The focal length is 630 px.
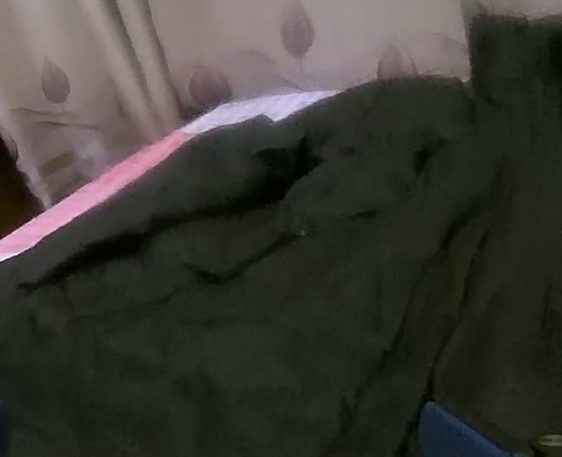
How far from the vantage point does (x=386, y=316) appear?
32.7 cm

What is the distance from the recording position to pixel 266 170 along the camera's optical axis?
1.653 ft

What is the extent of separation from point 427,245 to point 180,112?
25.21 inches

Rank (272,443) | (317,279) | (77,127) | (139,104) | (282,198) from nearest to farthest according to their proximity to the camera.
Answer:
(272,443), (317,279), (282,198), (139,104), (77,127)

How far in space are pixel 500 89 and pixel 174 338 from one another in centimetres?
38.4

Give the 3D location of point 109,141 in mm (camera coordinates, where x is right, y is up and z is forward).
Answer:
(-318, 165, 1148)

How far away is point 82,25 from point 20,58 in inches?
7.90

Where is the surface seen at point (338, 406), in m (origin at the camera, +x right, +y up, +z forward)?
(0.027, -0.080, 0.279)

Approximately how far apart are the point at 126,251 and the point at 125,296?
61mm

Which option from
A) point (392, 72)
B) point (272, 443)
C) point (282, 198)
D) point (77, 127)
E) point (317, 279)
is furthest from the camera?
point (77, 127)

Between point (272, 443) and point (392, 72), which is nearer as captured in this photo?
point (272, 443)

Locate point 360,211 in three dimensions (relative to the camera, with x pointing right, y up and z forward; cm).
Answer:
(5.4, 1.1, 42.5)

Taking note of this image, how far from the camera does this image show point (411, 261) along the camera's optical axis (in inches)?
14.22

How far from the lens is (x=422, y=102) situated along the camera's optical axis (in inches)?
22.18

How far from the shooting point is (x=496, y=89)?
1.834 feet

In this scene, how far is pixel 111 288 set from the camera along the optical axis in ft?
1.396

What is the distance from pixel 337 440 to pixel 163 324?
0.149 meters

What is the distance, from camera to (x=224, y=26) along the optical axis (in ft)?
2.752

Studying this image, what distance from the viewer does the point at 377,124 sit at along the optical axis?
53.5 centimetres

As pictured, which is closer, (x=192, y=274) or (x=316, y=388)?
(x=316, y=388)

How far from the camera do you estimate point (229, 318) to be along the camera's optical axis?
1.184 feet

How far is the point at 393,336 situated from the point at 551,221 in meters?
0.114
